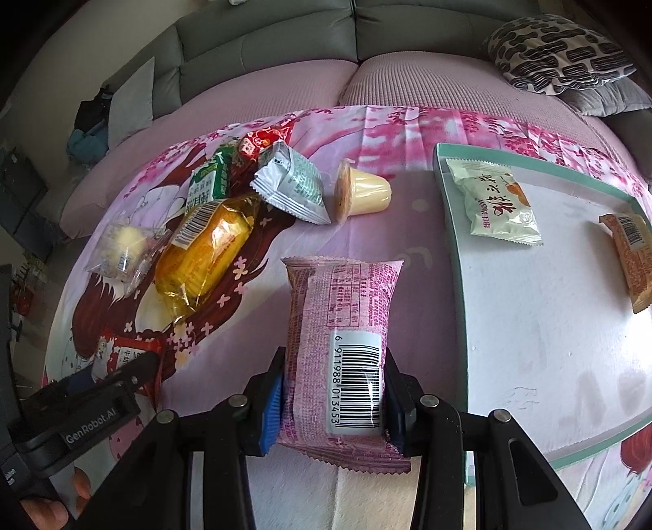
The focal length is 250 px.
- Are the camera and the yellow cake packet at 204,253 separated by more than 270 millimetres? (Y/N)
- N.
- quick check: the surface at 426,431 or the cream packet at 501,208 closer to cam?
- The surface at 426,431.
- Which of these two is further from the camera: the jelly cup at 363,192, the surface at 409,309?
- The jelly cup at 363,192.
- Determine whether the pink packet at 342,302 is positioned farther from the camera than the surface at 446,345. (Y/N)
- N.
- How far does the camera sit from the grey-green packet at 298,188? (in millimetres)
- 162 millimetres.
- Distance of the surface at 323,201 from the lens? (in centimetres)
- 17.5 centimetres.
